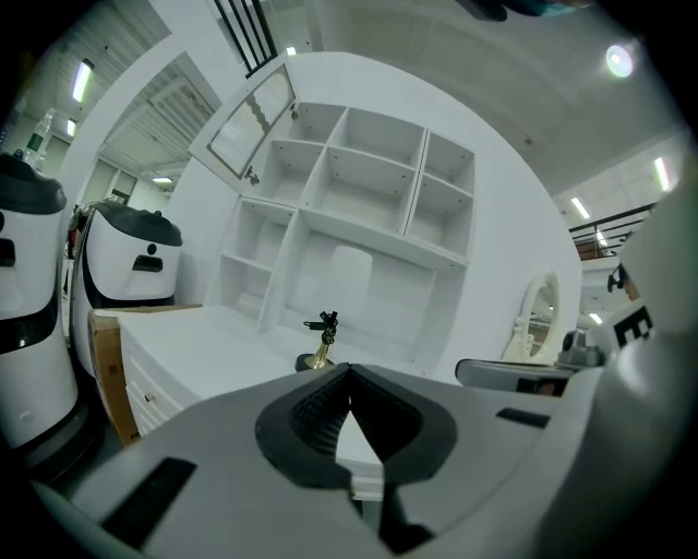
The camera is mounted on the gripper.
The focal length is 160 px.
Give me the depth of the white shade at (343, 289). (Unit: centimetres) Reply in plain English.
=> Relative to the camera, the white shade at (343, 289) sits at a depth of 42.6 centimeters.
Is the breadth of the white shade at (343, 289) smaller than 8.6 centimeters? Write 1 for yes and 0 for no.
=> 0
Check the length of the white shade at (343, 289). (Unit: centimetres) Reply in plain English.
=> Measured end to end, the white shade at (343, 289) is approximately 17.0 centimeters.
